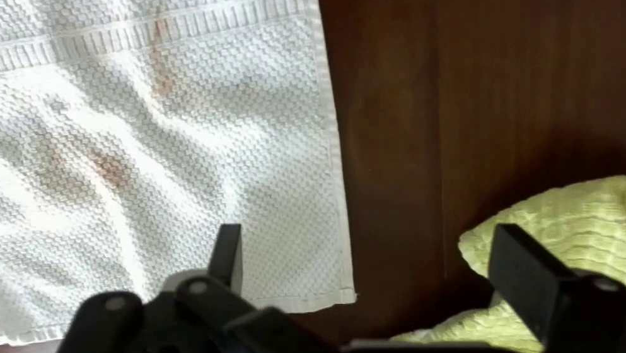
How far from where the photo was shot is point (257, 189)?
0.303 meters

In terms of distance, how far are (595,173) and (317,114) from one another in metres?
0.187

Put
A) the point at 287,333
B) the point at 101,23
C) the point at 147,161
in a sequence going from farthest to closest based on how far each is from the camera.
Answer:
the point at 147,161 > the point at 101,23 > the point at 287,333

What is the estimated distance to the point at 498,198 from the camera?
320 millimetres

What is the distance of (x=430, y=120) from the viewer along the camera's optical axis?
29.5 cm

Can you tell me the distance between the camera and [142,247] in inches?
12.51

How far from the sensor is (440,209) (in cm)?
32.1

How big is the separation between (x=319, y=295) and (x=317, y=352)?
255 mm

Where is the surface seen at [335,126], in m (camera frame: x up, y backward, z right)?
(0.031, -0.290, 0.013)

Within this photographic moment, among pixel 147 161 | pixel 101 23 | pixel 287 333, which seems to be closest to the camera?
pixel 287 333

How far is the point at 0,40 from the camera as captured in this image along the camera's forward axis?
0.861 ft

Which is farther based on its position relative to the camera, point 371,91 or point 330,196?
point 330,196

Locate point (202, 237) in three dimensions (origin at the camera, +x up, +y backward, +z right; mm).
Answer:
(-43, -320, -78)

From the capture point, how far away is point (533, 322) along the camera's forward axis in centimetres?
13.8

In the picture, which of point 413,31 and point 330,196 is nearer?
point 413,31

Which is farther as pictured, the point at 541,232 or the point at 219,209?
the point at 219,209

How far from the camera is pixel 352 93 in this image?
285mm

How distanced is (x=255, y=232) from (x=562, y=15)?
22.5cm

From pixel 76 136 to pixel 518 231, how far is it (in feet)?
0.859

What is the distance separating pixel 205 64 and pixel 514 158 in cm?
20.4

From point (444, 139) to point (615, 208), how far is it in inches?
3.82

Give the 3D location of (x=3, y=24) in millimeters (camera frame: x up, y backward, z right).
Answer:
(89, -260, -180)

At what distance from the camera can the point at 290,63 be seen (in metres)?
0.275
